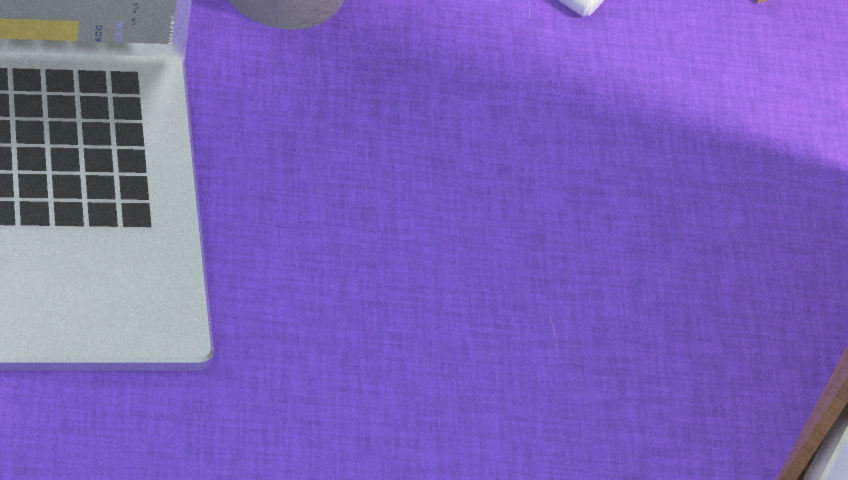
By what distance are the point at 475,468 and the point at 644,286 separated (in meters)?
0.17

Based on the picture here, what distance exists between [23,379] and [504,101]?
36.1cm

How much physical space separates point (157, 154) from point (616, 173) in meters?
0.28

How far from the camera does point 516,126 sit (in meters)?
1.55

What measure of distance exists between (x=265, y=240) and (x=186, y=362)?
10.5 centimetres

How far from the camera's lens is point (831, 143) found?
1.60 meters

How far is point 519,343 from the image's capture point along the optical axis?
57.49 inches

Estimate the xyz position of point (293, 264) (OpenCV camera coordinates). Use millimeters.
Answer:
(-75, 14, 1458)

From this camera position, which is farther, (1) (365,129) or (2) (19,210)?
(1) (365,129)

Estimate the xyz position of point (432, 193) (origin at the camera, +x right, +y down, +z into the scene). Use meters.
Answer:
(0.005, -0.028, 1.510)

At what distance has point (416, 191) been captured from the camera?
4.947ft

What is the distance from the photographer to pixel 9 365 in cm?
137.2

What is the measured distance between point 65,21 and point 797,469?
19.38 inches

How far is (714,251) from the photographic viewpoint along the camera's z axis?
1.53m

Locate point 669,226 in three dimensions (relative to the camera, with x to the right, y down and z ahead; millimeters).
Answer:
(148, -8, 1533)

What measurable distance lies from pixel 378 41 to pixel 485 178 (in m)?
0.12

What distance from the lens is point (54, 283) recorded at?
1.40m

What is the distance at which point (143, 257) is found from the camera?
1.43 meters

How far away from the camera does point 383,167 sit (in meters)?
1.51
